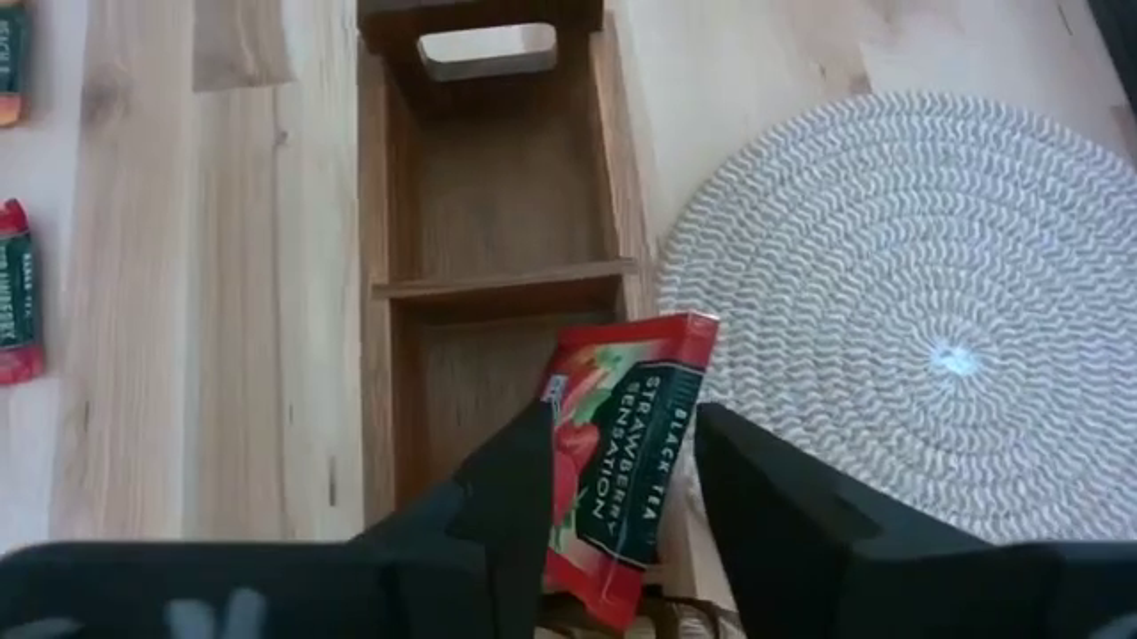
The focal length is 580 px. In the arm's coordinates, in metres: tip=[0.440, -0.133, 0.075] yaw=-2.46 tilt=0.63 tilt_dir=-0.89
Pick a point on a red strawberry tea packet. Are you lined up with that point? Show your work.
Red strawberry tea packet: pixel (620, 465)
Where the gripper would land if it went straight down: (618, 429)
Error right in the image ≈ 0.001 m
Error up in the image ≈ -0.007 m
Image right, in the arm's axes = (cos(yaw), sin(yaw)) = (cos(-2.46), sin(-2.46)) = (-0.777, -0.630)
Image up, in the arm's axes = (-sin(yaw), cos(yaw)) = (0.630, -0.777)
Move = error right × image right + error up × image up = 0.001 × (-0.777, -0.630) + (-0.007) × (0.630, -0.777) = (-0.005, 0.005) m
New position = tip + move = (0.440, -0.133) + (-0.005, 0.005) = (0.435, -0.128) m
Length of the move = √((-0.005)² + 0.005²) = 0.007 m
Lined up (within 0.02 m)? 0.007 < 0.02, so yes
